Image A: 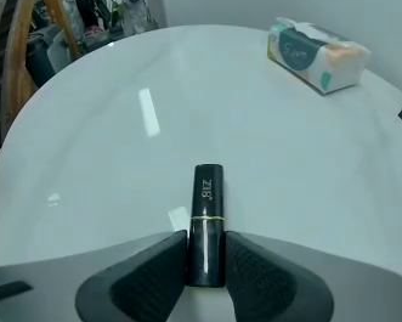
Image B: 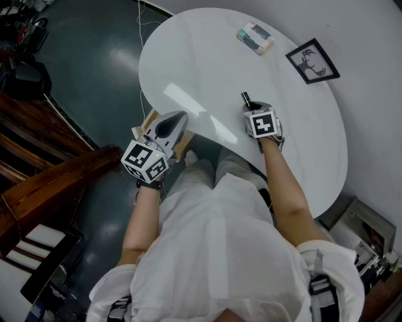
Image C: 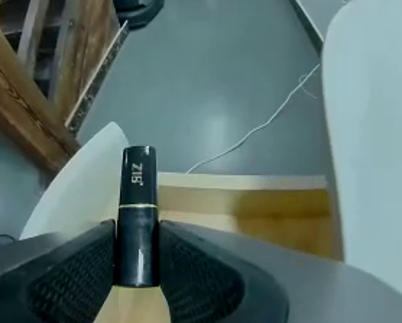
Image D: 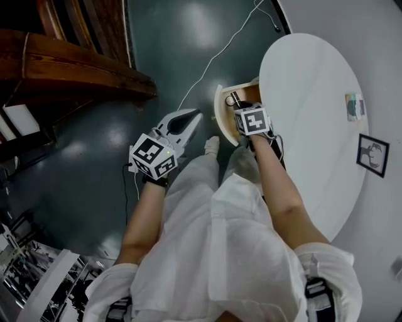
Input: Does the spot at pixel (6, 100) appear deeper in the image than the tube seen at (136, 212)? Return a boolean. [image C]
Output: True
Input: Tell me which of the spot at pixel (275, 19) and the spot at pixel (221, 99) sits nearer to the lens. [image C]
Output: spot at pixel (221, 99)
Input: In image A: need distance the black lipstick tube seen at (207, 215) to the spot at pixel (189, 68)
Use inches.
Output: 8.4
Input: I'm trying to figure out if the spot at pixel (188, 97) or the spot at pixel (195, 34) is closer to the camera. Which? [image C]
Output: spot at pixel (188, 97)
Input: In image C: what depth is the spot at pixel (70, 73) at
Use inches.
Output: 33.0
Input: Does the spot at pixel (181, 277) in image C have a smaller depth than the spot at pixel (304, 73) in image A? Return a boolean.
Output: True
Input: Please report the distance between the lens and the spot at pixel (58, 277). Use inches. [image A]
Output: 4.4
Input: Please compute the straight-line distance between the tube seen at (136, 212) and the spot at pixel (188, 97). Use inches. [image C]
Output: 41.8
